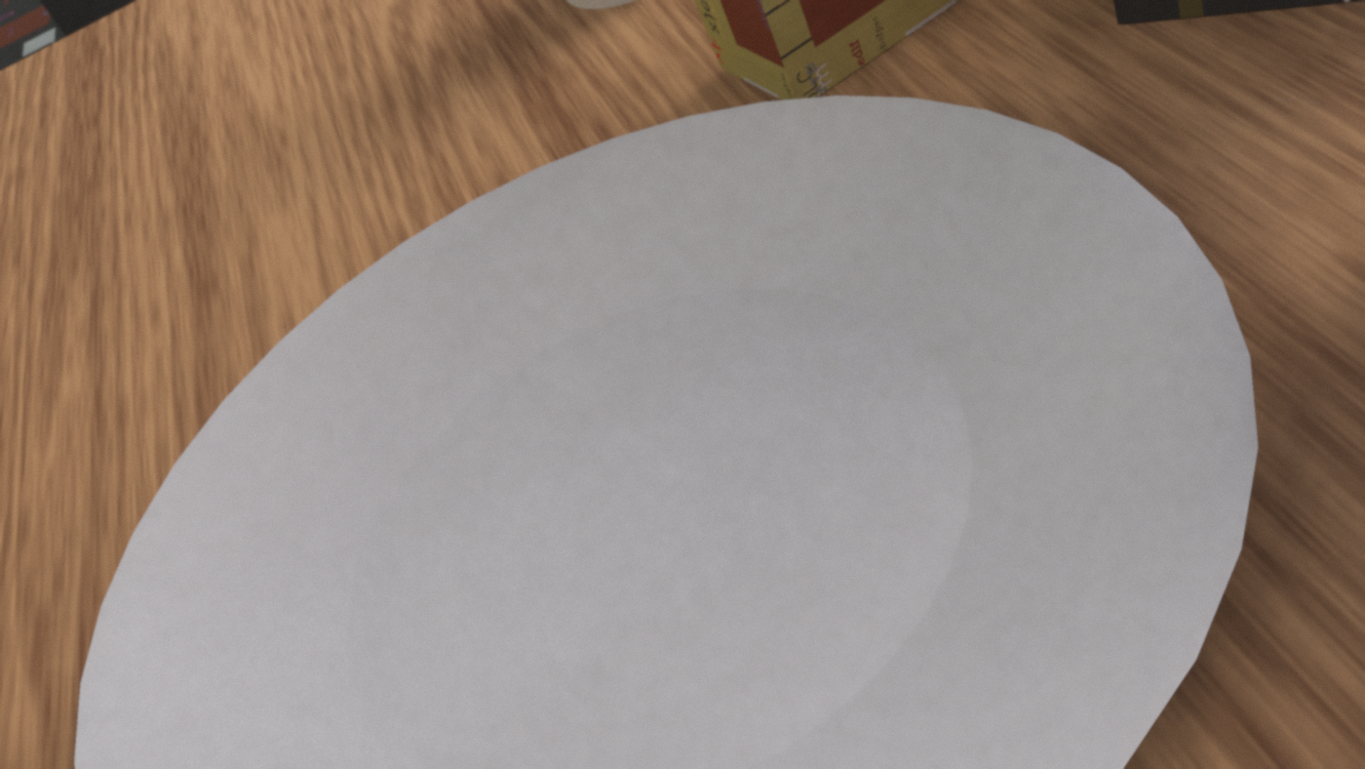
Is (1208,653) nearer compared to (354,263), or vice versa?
(1208,653)

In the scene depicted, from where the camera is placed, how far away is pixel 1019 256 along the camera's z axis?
0.837 ft

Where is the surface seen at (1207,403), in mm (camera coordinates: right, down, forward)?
(78, 3, 208)

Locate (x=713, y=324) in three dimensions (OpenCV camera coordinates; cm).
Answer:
(0.6, -1.2, 28.6)

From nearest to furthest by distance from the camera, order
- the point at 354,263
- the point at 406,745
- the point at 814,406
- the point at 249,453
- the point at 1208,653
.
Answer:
the point at 1208,653 → the point at 406,745 → the point at 814,406 → the point at 249,453 → the point at 354,263

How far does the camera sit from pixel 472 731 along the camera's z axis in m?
0.232

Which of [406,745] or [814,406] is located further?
[814,406]

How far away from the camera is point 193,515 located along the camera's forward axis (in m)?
0.282

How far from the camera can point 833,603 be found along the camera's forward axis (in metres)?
0.224

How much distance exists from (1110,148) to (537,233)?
0.409ft

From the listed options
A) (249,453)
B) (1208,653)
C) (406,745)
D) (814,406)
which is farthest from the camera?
(249,453)

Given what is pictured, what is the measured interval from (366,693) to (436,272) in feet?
0.346

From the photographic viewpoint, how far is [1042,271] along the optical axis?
0.249 metres

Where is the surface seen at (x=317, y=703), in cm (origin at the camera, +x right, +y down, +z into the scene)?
(-6.4, 5.6, 24.6)

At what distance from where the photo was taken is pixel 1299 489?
0.213 m

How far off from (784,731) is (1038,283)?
0.093 meters

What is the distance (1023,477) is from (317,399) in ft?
0.504

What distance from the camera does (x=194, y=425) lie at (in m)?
0.336

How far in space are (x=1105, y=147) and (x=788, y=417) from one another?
92 mm

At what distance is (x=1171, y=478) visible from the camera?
0.203 m

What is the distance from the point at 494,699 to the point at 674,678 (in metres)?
0.032

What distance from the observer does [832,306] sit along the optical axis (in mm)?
277

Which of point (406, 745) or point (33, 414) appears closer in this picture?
point (406, 745)
